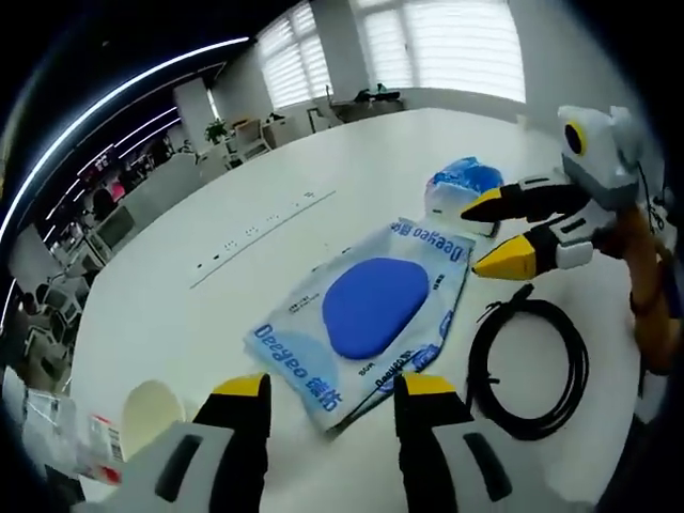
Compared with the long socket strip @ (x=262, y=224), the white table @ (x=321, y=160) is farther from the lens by 193 millimeters.
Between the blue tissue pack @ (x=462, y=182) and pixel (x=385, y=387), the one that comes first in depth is pixel (x=385, y=387).
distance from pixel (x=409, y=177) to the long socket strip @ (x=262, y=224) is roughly 282 millimeters
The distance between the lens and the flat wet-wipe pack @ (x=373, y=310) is 187 millimeters.
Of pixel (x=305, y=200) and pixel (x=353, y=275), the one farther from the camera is pixel (x=305, y=200).
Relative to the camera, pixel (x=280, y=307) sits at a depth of 198 millimeters.
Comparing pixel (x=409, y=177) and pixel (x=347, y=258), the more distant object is pixel (x=409, y=177).
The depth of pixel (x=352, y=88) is 2106 millimeters.
